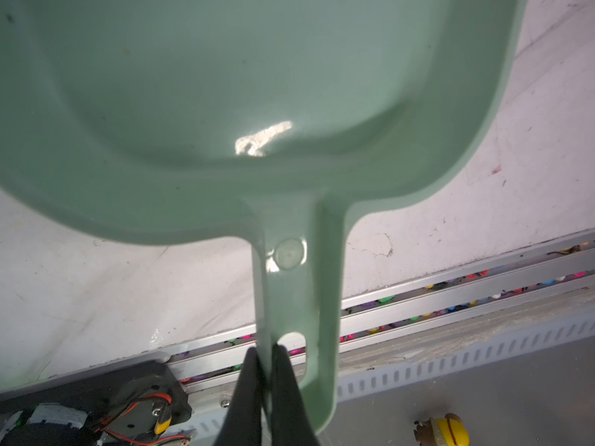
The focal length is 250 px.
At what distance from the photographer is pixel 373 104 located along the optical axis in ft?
0.322

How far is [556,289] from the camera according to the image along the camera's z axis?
234 mm

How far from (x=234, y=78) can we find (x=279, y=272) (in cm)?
6.1

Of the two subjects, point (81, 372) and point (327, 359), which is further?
point (81, 372)

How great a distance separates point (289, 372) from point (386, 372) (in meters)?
0.200

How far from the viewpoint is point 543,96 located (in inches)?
5.61

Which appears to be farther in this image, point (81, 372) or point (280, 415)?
point (81, 372)

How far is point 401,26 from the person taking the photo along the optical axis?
0.090 metres

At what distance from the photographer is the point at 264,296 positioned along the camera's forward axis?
76 mm

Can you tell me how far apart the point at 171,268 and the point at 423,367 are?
0.240 m

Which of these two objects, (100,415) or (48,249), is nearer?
(48,249)

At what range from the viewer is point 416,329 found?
0.738 ft

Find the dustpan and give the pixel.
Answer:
(188, 115)

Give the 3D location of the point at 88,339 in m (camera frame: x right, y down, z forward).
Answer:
(-0.142, 0.074, 0.155)

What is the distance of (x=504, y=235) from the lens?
0.610 ft

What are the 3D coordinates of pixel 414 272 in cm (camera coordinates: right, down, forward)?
(8.0, 3.2, 18.6)

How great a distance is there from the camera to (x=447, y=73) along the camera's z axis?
92mm

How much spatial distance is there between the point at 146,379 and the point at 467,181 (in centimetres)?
24.6
